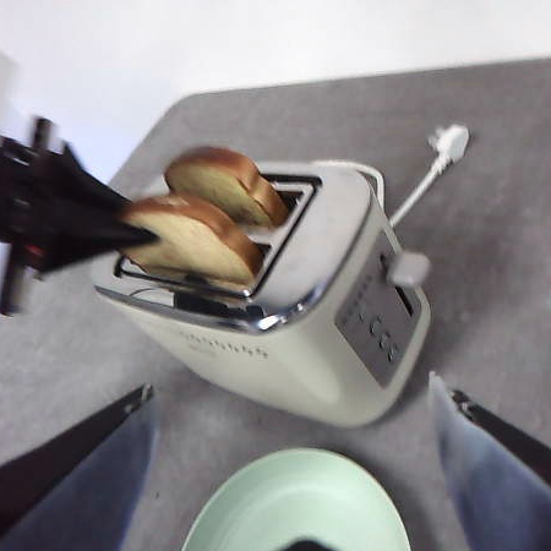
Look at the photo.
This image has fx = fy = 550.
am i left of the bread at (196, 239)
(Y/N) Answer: N.
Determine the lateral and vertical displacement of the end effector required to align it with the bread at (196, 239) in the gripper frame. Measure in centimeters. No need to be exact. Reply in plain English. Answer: In the gripper's own frame, pointing the fingers straight at the bread at (196, 239) calls for a shift of 7 cm left and 3 cm down.
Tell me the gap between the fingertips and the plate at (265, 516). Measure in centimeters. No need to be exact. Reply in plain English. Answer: The plate at (265, 516) sits 36 cm from the gripper's fingertips.
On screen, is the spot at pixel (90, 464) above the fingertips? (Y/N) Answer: N.
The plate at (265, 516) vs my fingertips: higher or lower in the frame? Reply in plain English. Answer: In the frame, the plate at (265, 516) appears lower than the fingertips.
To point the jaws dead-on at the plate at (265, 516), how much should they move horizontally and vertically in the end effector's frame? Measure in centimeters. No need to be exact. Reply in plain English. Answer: In the tool frame, pointing the fingers straight at the plate at (265, 516) calls for a shift of 3 cm left and 27 cm down.
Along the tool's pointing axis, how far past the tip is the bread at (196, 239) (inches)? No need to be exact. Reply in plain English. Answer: For the fingertips to be even with the bread at (196, 239), the arm must advance 10 in.
